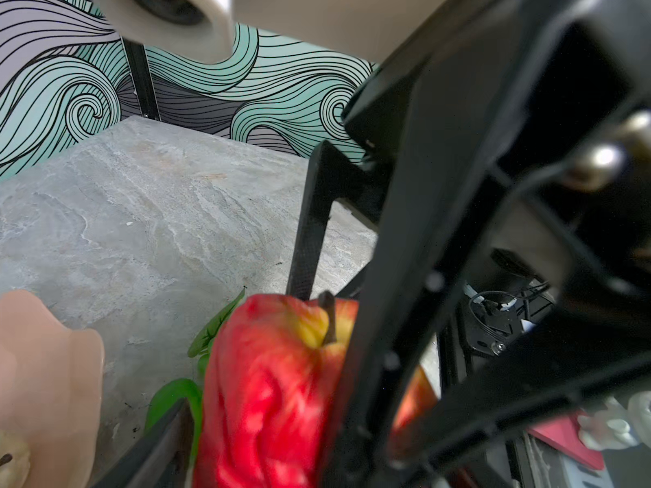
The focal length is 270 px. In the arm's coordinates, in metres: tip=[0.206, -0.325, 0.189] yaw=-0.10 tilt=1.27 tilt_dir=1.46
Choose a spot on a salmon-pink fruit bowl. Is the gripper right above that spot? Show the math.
Salmon-pink fruit bowl: pixel (4, 370)
Going straight down, the gripper lands: below the image
Offset right in the image ≈ -0.249 m
Offset up in the image ≈ 0.078 m
Image right, in the arm's axes = (cos(yaw), sin(yaw)) = (cos(-0.10), sin(-0.10)) = (0.995, -0.100)
Image up, in the arm's axes = (-sin(yaw), cos(yaw)) = (0.100, 0.995)
Move = offset right × image right + offset up × image up = -0.249 × (0.995, -0.100) + 0.078 × (0.100, 0.995) = (-0.240, 0.103) m
New position = tip + move = (0.206, -0.325) + (-0.240, 0.103) = (-0.034, -0.222) m
Distance to move = √((-0.240)² + 0.103²) = 0.261 m
Lined up (within 0.02 m)? 0.261 ≥ 0.02, so no
